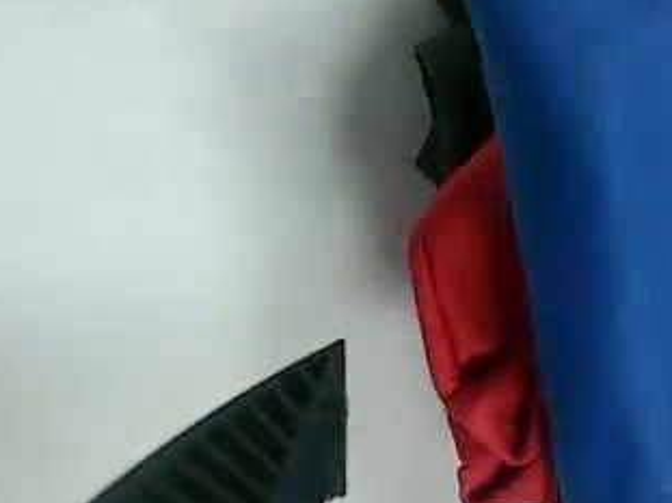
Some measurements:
Range to the red shirt at x=478, y=322?
Answer: ~17.6cm
Range to the spot at pixel x=115, y=52?
Answer: ~21.7cm
Range to the spot at pixel x=1, y=109?
Answer: ~22.1cm
Range to the spot at pixel x=634, y=145?
Answer: ~14.4cm
Range to the spot at pixel x=132, y=357?
Answer: ~23.5cm
Range to the spot at pixel x=508, y=385?
Answer: ~17.3cm
